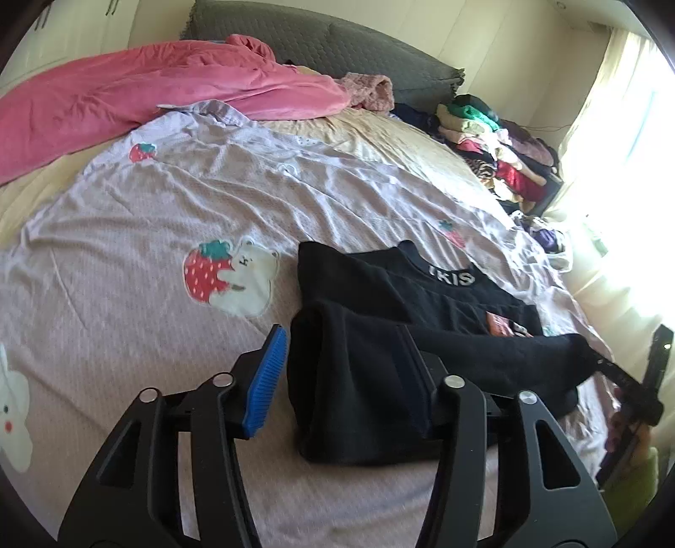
Query: Determine whether the lilac strawberry-print bedspread @ (168, 210) or the surface at (402, 95) is closer to the camera.
Result: the lilac strawberry-print bedspread @ (168, 210)
Query: Determine whether the surface at (533, 329) or the surface at (498, 171) is closer to the camera.
Result: the surface at (533, 329)
Query: Determine whether the surface at (254, 159) or the surface at (288, 128) is closer to the camera.
Result: the surface at (254, 159)
